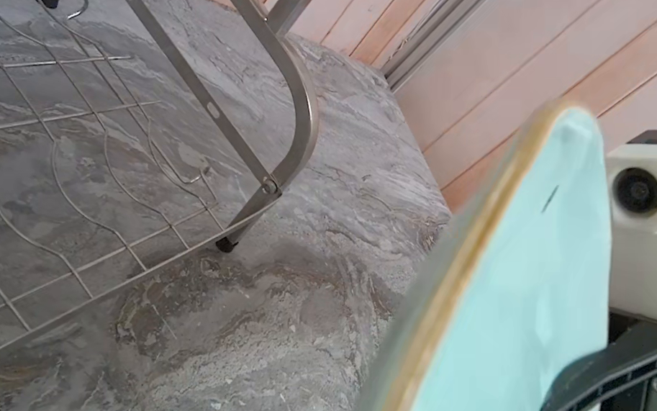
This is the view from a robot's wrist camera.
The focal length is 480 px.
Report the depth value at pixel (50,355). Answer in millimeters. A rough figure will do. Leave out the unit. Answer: 287
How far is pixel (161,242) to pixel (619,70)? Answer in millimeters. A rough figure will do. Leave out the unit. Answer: 585
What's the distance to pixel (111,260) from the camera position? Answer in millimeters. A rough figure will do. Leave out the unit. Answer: 339
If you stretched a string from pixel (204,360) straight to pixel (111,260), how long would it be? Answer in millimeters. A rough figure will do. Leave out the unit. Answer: 87
